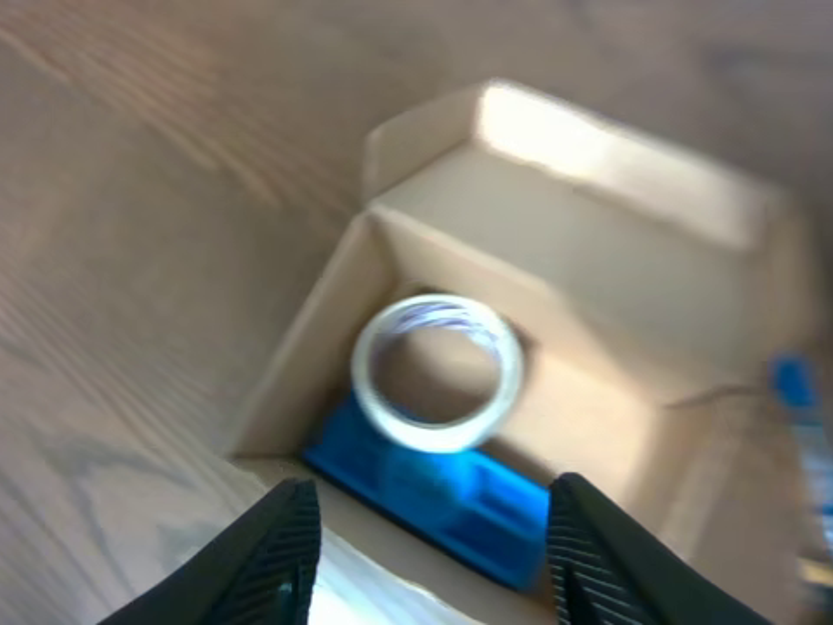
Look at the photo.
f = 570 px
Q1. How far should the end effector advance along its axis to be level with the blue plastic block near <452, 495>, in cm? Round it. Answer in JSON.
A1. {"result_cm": 17}

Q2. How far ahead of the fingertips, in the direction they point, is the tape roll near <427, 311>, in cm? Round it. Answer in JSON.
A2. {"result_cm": 24}

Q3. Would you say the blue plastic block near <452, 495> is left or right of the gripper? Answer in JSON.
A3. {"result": "right"}

